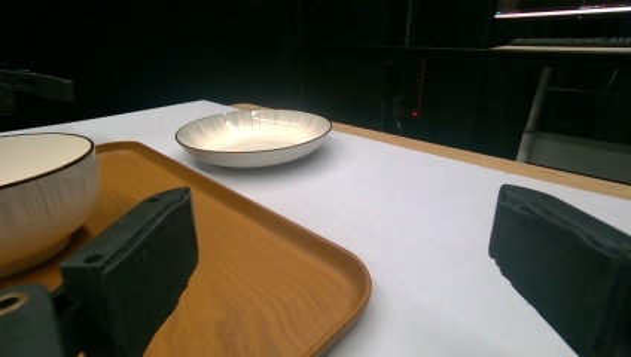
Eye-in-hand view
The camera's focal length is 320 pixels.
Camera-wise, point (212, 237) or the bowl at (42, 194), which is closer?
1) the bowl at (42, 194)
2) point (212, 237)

1

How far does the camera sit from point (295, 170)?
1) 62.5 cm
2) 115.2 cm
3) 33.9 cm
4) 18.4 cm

3

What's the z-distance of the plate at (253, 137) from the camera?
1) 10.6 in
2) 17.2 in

2

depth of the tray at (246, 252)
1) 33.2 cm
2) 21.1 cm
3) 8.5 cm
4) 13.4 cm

2

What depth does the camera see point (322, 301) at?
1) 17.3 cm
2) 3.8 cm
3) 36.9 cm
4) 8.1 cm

1

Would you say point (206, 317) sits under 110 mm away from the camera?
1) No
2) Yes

1

